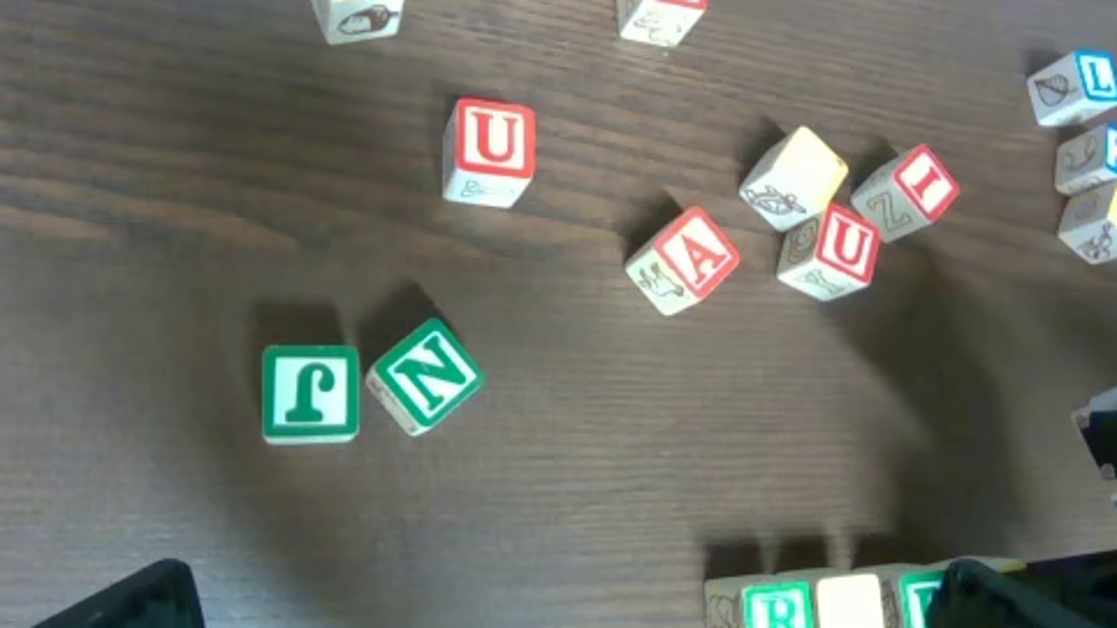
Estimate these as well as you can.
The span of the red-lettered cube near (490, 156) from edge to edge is 3.4 cm.
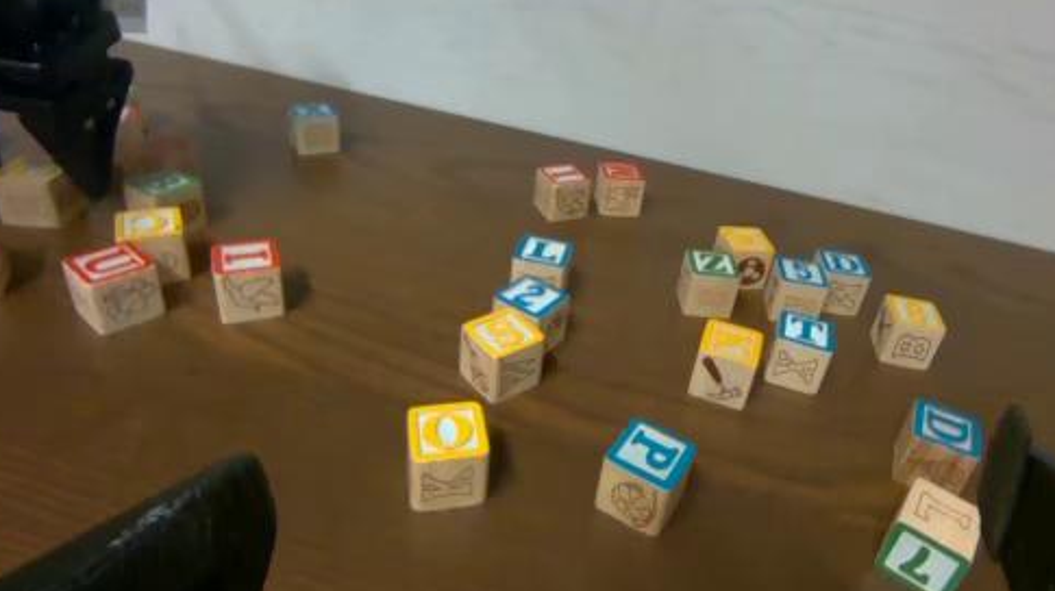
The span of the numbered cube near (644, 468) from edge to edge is 3.3 cm.
